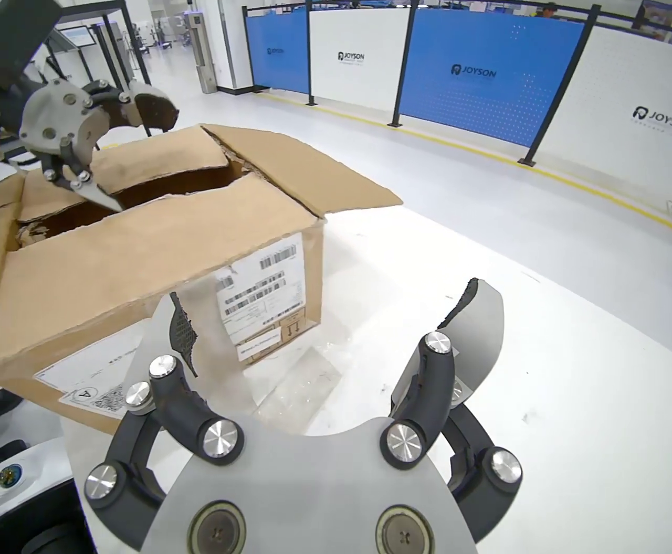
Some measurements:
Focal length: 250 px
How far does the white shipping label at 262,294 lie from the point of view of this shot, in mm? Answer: 218 millimeters
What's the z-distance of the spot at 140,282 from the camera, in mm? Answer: 165 millimeters
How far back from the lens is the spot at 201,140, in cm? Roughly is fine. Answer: 34 centimeters
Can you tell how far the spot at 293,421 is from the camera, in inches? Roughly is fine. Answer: 10 inches
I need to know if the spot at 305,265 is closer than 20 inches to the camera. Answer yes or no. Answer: yes
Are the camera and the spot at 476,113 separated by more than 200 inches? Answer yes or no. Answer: no
